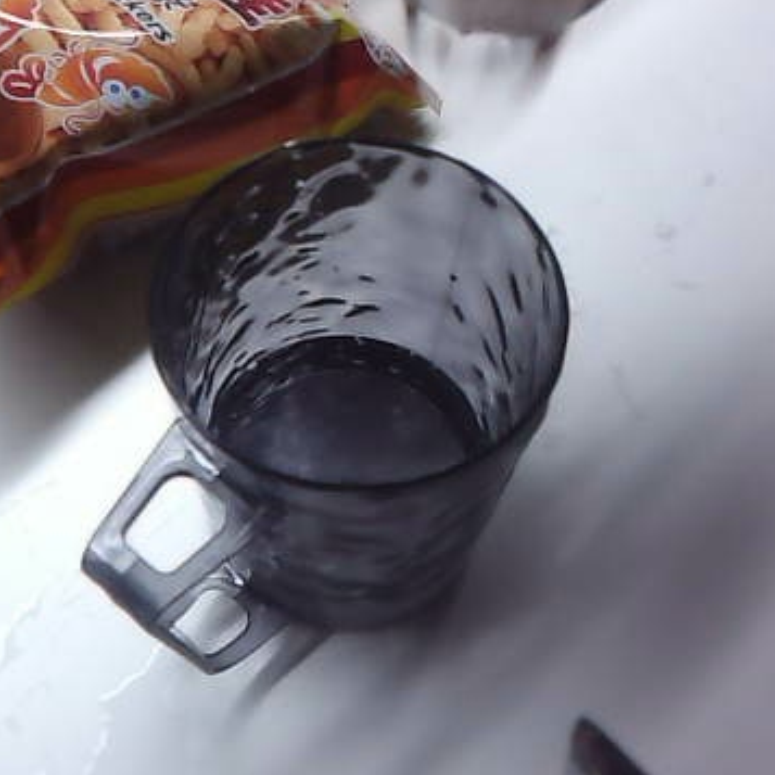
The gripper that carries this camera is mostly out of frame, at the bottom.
[INFO] range to the snack bag at (40, 81): 9.8 inches
[INFO] the snack bag at (40, 81) left/right of gripper: Left
